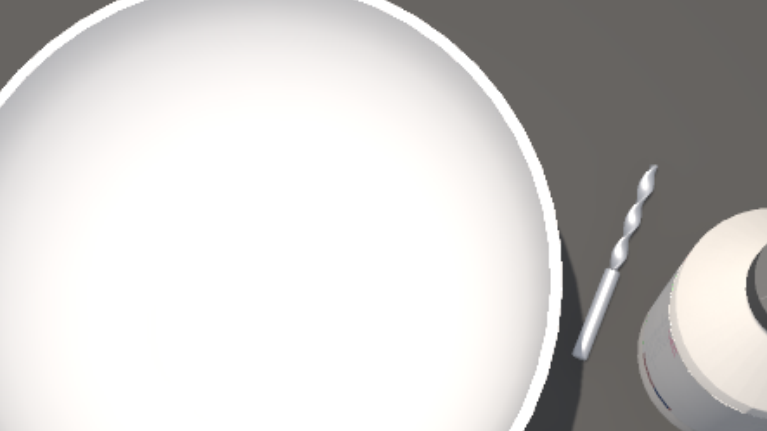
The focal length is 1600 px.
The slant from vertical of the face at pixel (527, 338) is 17 deg.
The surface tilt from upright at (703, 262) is 31 deg.
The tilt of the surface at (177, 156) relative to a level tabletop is 51 deg.
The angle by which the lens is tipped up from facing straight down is 13 deg.
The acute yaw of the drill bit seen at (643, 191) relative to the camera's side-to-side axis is 67 deg.
